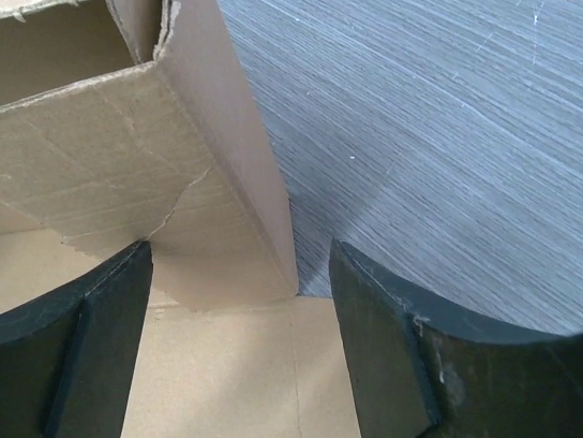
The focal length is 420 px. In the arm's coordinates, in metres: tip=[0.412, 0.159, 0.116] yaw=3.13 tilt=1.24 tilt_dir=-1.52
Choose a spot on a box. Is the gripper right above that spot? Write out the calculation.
Box: pixel (83, 111)
Spot straight below the gripper: (242, 253)
Offset right in the image ≈ -0.016 m
Offset up in the image ≈ 0.012 m
Image right, in the arm's axes = (cos(yaw), sin(yaw)) = (cos(3.13), sin(3.13)) = (-1.000, 0.012)
Image up, in the arm's axes = (-sin(yaw), cos(yaw)) = (-0.012, -1.000)
Move = offset right · image right + offset up · image up = -0.016 · (-1.000, 0.012) + 0.012 · (-0.012, -1.000) = (0.016, -0.012) m
Target = tip + move = (0.412, 0.159) + (0.016, -0.012) = (0.428, 0.147) m
Length of the move = √(0.016² + (-0.012)²) = 0.02000 m
Lined up (within 0.02 m)? 0.02000 ≥ 0.02, so no
